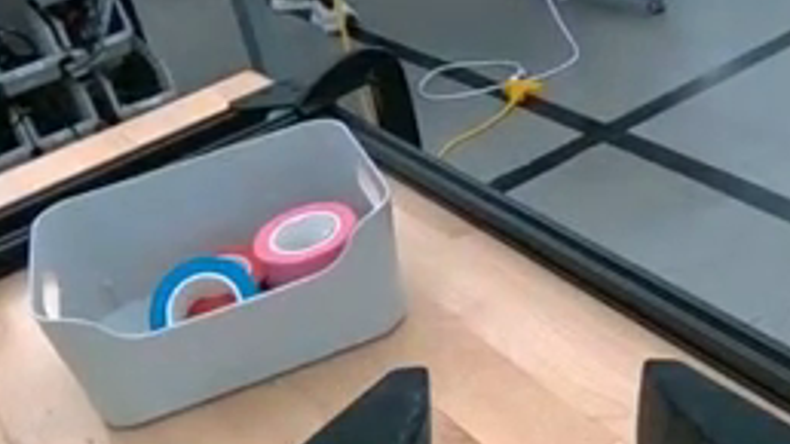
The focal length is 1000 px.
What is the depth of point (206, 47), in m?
3.436
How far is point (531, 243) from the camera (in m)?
0.596
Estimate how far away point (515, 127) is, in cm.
265.5
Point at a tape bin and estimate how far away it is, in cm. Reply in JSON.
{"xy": [120, 231], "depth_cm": 60.8}
